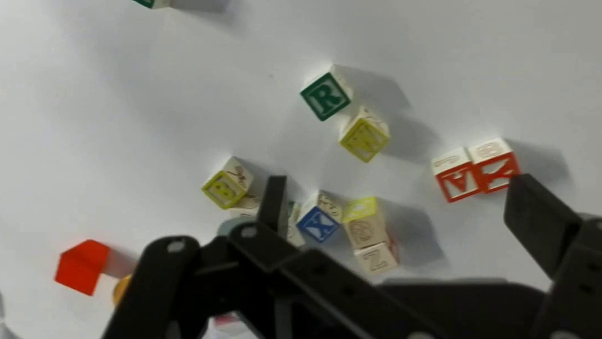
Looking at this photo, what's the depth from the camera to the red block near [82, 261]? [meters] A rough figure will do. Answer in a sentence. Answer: From the lens, the red block near [82, 261] is about 0.41 meters away.
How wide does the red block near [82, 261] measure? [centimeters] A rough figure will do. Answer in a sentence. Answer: Side to side, the width of the red block near [82, 261] is about 4 centimeters.
